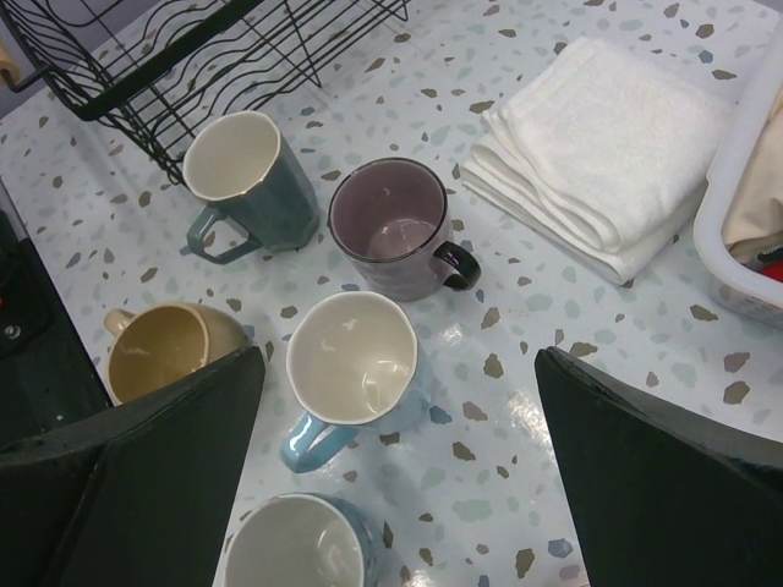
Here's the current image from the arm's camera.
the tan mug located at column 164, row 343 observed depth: 383 millimetres
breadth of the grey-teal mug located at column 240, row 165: 87 millimetres
